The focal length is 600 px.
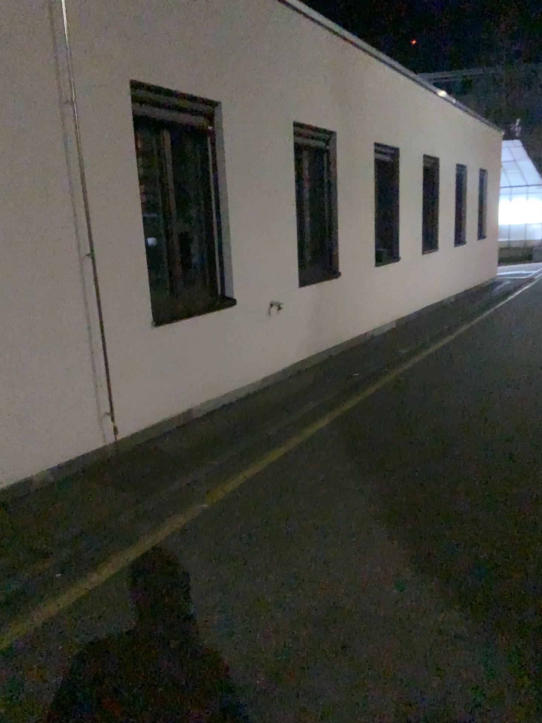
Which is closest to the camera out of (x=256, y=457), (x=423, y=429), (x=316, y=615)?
(x=316, y=615)

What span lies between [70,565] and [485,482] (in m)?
2.39

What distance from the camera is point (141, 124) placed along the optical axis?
14.9 feet

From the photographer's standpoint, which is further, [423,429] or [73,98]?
[423,429]

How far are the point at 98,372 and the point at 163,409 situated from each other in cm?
78

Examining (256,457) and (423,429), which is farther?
(423,429)

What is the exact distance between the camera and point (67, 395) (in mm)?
3887

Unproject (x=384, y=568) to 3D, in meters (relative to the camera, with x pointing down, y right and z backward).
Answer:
(0.99, 0.53, -2.78)

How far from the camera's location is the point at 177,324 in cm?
485

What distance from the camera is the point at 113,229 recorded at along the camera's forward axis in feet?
13.6

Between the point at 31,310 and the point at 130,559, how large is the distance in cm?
159

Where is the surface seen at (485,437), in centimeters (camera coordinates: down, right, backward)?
(61, 157, -437)

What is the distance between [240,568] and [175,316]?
8.20ft

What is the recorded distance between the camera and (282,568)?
2.83 metres

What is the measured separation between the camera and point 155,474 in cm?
397

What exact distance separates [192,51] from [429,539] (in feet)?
13.4

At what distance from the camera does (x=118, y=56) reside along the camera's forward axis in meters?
4.06

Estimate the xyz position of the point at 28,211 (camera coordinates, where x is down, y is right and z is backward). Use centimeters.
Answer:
(-83, -141, -350)

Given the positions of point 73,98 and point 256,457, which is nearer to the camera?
point 73,98

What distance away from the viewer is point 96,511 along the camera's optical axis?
344cm

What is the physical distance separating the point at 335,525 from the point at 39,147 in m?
2.75

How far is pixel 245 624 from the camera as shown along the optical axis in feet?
7.98

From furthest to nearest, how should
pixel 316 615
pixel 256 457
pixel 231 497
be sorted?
pixel 256 457 > pixel 231 497 > pixel 316 615
